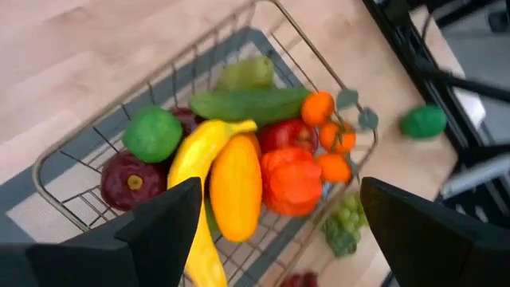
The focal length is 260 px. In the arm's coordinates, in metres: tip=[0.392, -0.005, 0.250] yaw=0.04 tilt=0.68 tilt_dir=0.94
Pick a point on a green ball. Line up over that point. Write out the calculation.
Green ball: pixel (151, 133)
Going straight down, the gripper lands at: (178, 189)
Gap right in the picture ≈ -0.044 m
Gap up in the picture ≈ 0.047 m
Picture right, in the arm's axes = (cos(yaw), sin(yaw)) = (cos(0.04), sin(0.04)) = (0.999, 0.040)
Picture up, in the arm's axes = (-sin(yaw), cos(yaw)) = (-0.040, 0.999)
Move = gap right × picture right + gap up × picture up = -0.044 × (0.999, 0.040) + 0.047 × (-0.040, 0.999) = (-0.046, 0.045) m
Goal = tip + move = (0.392, -0.005) + (-0.046, 0.045) = (0.346, 0.040) m
Length of the move = √((-0.046)² + 0.045²) = 0.064 m
Lined up before the move (within 0.02 m)? 0.064 ≥ 0.02, so no
